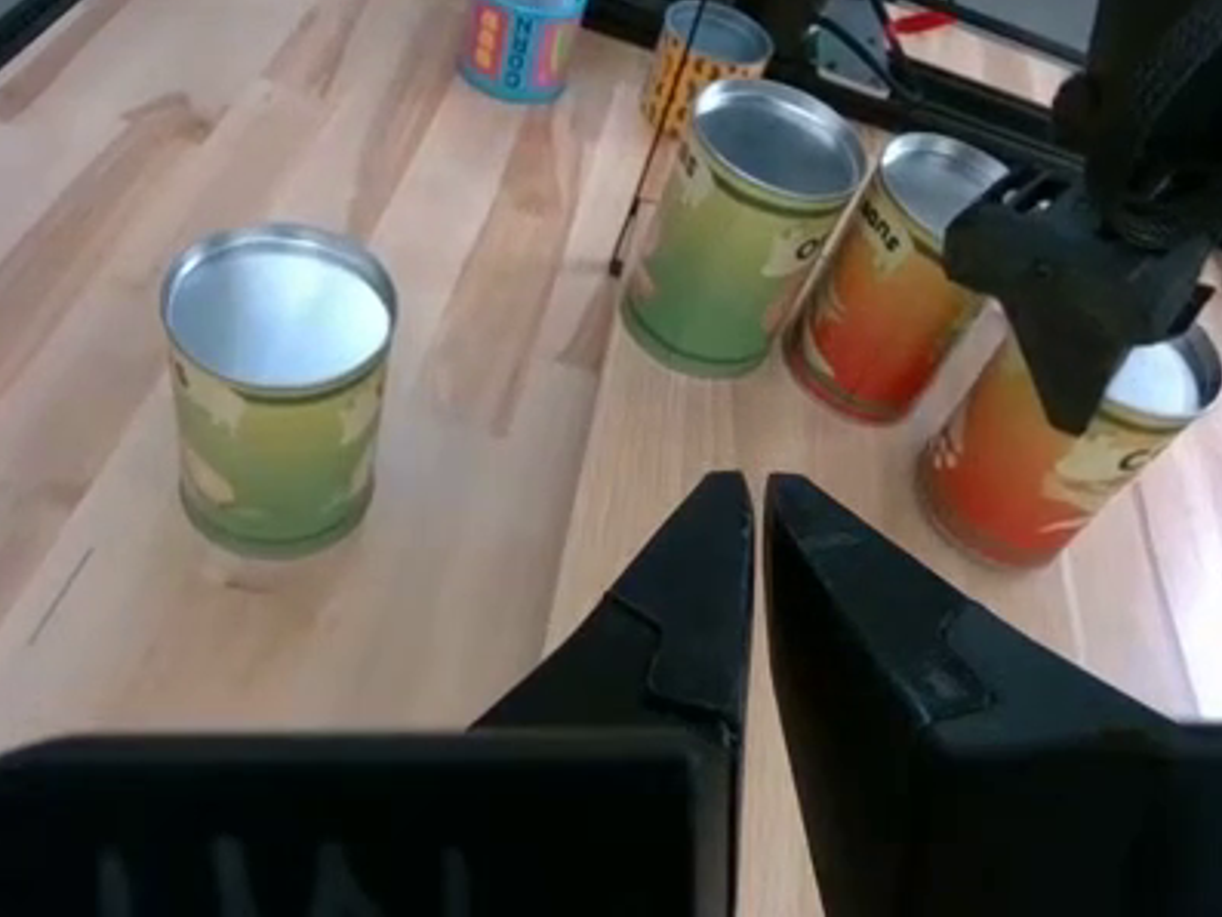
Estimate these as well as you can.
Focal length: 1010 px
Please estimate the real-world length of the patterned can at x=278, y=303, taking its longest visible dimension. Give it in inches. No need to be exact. 4 in
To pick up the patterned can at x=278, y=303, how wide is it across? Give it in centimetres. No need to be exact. 6 cm
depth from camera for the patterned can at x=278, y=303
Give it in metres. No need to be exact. 0.30 m
